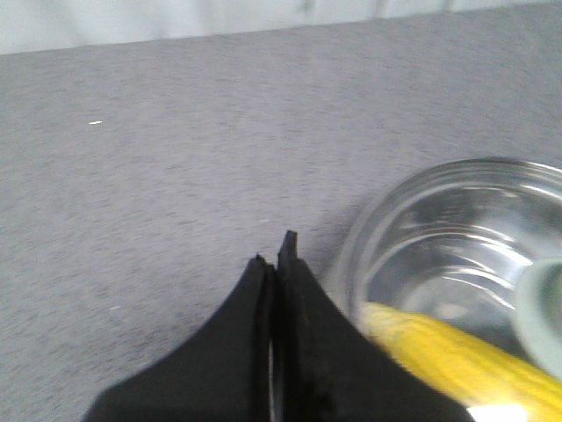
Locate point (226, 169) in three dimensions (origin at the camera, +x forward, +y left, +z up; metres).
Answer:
(0.451, 0.057, 0.023)

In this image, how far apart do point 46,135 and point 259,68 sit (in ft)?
0.812

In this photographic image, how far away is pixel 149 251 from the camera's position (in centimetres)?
40.6

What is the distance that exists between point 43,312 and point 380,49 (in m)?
0.461

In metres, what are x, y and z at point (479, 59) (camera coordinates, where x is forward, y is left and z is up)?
(0.532, -0.242, 0.162)

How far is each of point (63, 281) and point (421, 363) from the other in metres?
0.309

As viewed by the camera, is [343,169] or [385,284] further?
[343,169]

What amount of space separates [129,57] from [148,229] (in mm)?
229

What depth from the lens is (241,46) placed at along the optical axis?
1.751 feet

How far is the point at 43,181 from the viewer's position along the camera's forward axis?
0.437 meters

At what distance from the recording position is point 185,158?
0.455 m

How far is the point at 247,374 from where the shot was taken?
0.211ft

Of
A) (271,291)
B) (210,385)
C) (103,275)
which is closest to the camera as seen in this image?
(210,385)

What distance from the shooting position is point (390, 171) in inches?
17.82

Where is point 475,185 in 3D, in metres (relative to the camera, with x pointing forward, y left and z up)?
(0.303, -0.135, 0.004)

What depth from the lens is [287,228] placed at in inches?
16.57

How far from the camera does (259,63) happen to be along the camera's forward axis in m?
0.521

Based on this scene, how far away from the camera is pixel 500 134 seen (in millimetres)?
479

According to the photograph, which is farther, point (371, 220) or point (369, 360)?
point (371, 220)

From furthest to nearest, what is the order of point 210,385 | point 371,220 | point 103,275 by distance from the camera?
point 103,275, point 371,220, point 210,385

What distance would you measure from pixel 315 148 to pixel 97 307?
10.29 inches

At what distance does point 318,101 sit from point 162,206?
8.29 inches

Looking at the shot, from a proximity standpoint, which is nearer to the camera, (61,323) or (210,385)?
(210,385)
